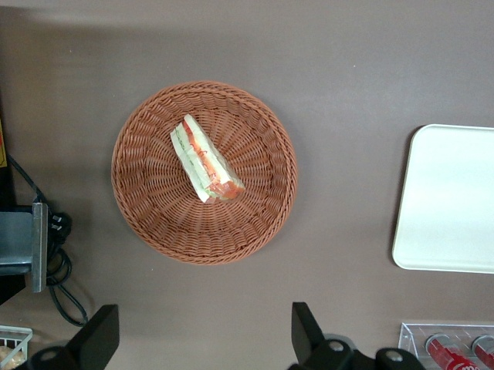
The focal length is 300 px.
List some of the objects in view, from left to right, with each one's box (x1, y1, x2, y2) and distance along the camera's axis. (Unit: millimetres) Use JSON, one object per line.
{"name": "brown wicker basket", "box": [112, 81, 297, 264], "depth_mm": 518}
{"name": "wrapped sandwich", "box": [171, 114, 245, 204], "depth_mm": 402}
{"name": "white rectangular tray", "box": [393, 125, 494, 274], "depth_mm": 542}
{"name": "clear plastic bin", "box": [398, 323, 494, 370], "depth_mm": 591}
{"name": "red soda can", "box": [425, 334, 479, 370], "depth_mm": 555}

